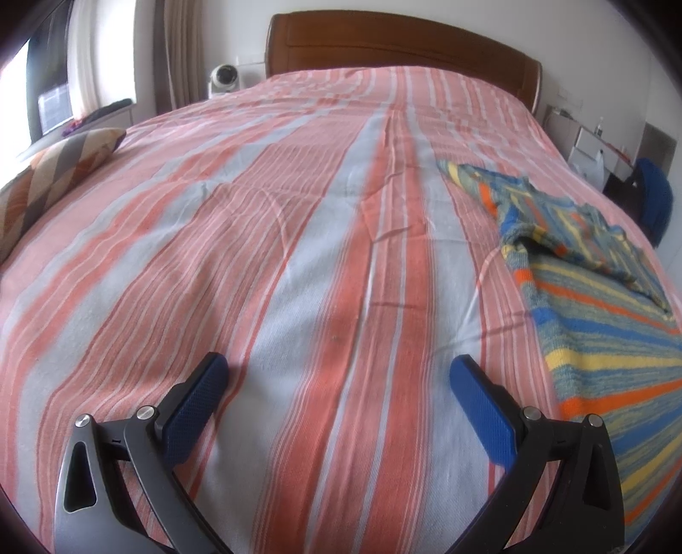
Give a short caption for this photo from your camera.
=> Gripper facing a bed with striped covers
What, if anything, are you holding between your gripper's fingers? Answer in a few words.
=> Nothing; the gripper is open and empty
Camera-to-point located at x=224, y=79 range (metres)? Return JSON.
=> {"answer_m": 1.389}
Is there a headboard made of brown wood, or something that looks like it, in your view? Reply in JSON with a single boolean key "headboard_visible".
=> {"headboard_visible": true}
How far does the camera sit from pixel x=231, y=198 (metres)? Return JSON.
=> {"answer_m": 0.180}
how far away is the bed located at x=255, y=212 from the camera in this shot
Answer in metres. Return JSON.
=> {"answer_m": 0.167}
